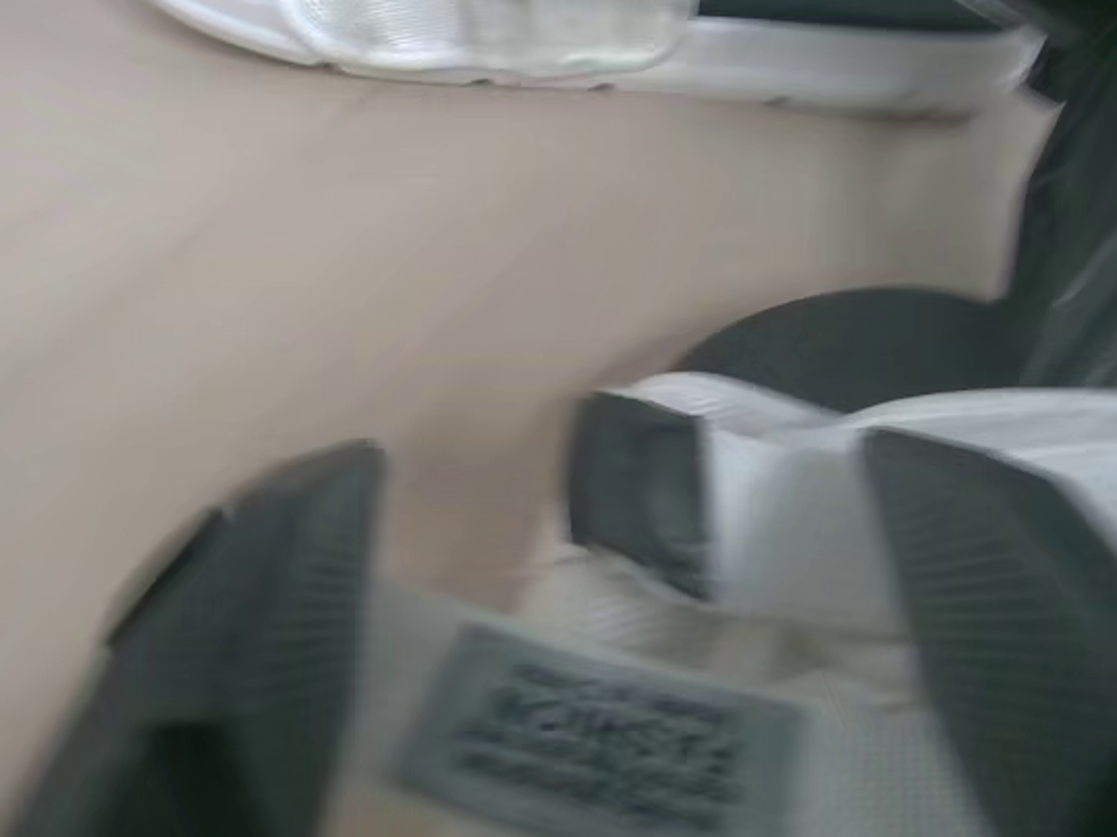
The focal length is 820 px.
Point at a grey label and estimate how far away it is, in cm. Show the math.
Location: (596, 732)
Edge pixels: (421, 709), (790, 808)
Span in pixels = √((790 - 421)² + (808 - 709)²) = 382 px
Actual span ≈ 3.9 cm
Distance = focal length × actual span / span in pixels = 820 × 3.9 / 382 = 8.4 cm
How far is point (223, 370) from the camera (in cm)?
14.9
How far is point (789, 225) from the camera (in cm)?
19.7
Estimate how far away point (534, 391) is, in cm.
15.4
